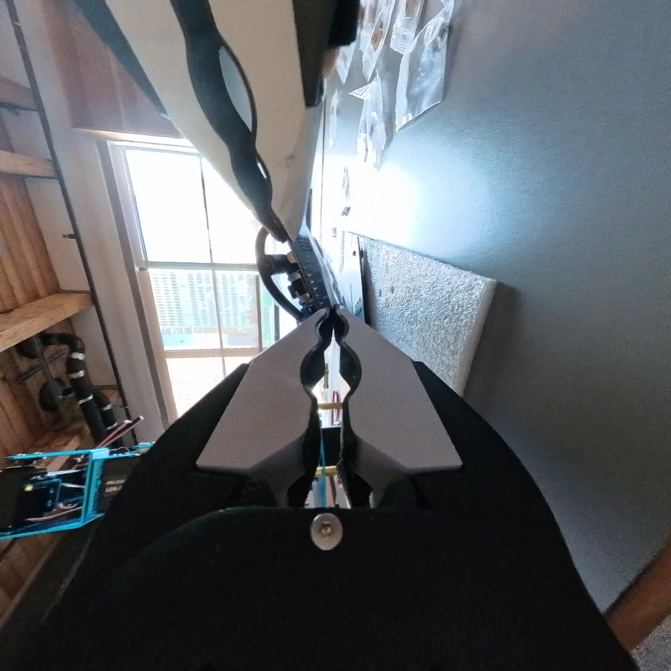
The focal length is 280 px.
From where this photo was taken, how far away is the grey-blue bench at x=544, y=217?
0.1 metres
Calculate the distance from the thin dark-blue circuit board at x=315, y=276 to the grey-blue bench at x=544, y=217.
0.1 metres
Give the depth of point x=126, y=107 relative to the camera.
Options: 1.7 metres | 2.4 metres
2.4 metres
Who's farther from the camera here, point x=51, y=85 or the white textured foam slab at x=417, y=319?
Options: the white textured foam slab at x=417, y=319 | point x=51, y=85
point x=51, y=85
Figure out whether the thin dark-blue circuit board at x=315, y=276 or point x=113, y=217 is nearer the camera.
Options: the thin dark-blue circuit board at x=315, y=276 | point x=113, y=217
the thin dark-blue circuit board at x=315, y=276
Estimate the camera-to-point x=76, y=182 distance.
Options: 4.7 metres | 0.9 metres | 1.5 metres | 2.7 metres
2.7 metres
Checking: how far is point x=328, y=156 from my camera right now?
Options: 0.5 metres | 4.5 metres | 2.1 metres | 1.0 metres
0.5 metres
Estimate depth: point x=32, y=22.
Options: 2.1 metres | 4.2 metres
2.1 metres
